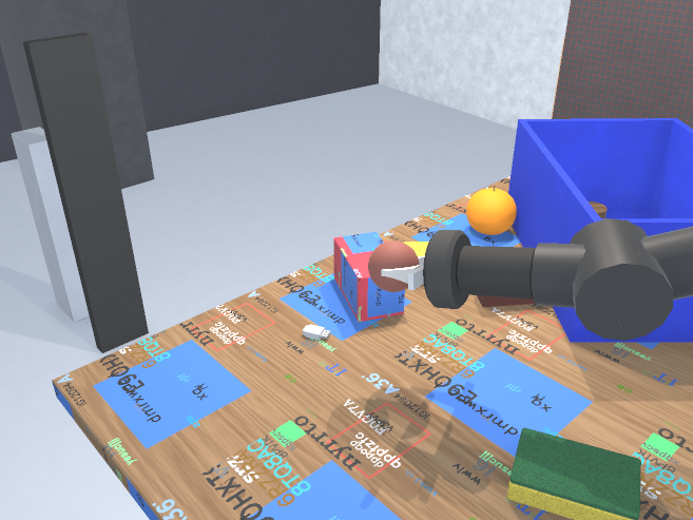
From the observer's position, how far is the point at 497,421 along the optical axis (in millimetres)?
709

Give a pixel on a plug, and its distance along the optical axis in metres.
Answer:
(315, 332), 0.833 metres

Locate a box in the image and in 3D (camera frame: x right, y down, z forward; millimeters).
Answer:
(359,280), at (16, 26, 835)

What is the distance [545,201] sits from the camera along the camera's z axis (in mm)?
928

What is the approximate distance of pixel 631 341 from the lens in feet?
2.72

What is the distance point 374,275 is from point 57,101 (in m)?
1.25

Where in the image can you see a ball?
(390, 261)

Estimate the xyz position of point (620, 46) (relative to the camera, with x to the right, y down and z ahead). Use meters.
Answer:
(0.504, -0.392, 1.201)

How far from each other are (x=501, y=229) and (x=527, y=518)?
21.37 inches

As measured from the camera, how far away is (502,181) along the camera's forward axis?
1.28 m

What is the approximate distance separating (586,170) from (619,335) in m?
0.59

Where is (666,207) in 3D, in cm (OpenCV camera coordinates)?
(53.3, -8.8, 109.1)

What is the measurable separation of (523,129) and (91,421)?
2.495 feet

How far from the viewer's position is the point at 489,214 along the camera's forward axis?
1.04m

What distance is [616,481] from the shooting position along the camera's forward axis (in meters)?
0.60

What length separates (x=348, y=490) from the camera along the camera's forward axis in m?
0.63

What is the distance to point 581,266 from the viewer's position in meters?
0.59

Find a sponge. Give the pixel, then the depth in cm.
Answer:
(576, 480), 60.2 cm
